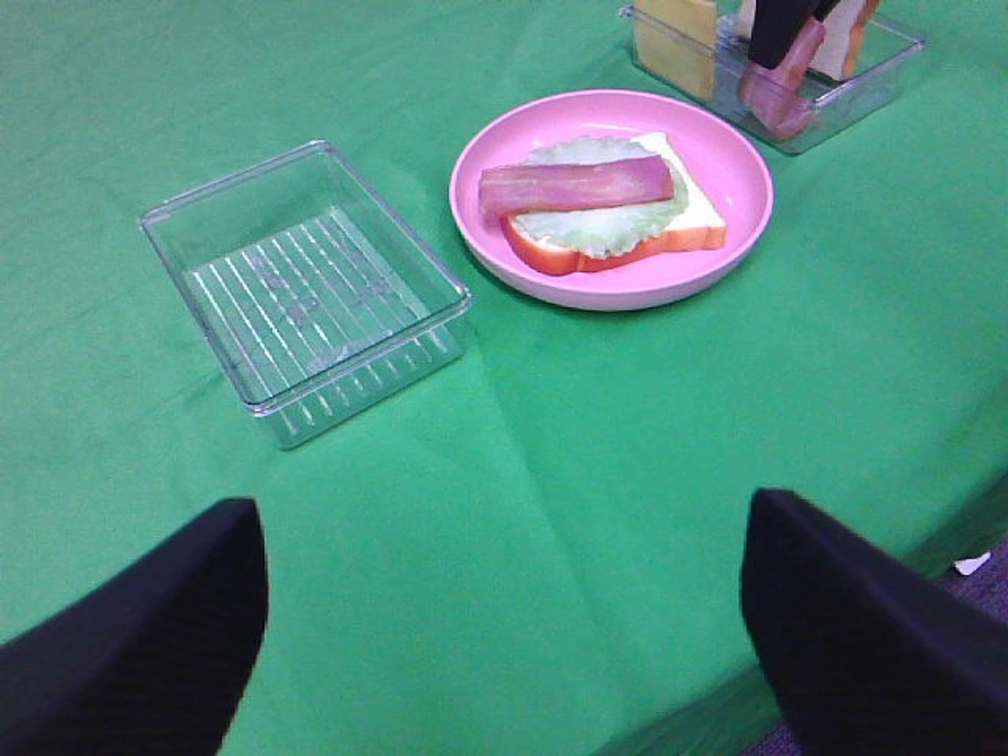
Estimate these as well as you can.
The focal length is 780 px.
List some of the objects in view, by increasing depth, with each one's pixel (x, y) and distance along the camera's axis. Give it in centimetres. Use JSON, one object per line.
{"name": "lettuce leaf", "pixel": [602, 232], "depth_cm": 49.2}
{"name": "bread slice", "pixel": [700, 226], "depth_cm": 49.5}
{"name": "clear plastic tray", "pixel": [317, 303], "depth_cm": 49.9}
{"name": "bacon strip", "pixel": [504, 189], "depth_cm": 50.7}
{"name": "pink plate", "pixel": [726, 166], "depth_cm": 54.0}
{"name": "clear plastic tray", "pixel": [833, 106], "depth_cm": 55.5}
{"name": "bacon strip", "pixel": [772, 96], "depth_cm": 55.6}

